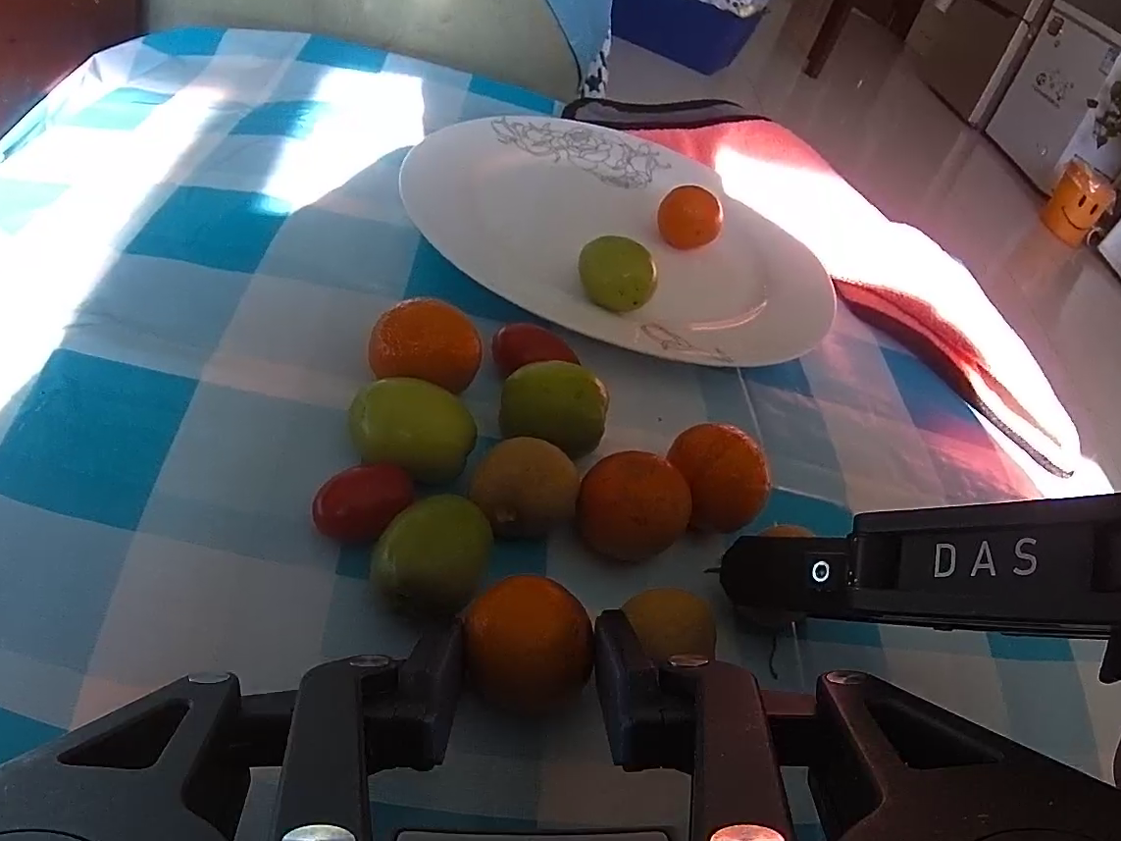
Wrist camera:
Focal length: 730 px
The white plate near (509, 198) and the green fruit near (411, 424) are seventeen centimetres apart.
The physical length of the green fruit near (411, 424) comes to roughly four centimetres.
The depth of the white plate is thirty-two centimetres.
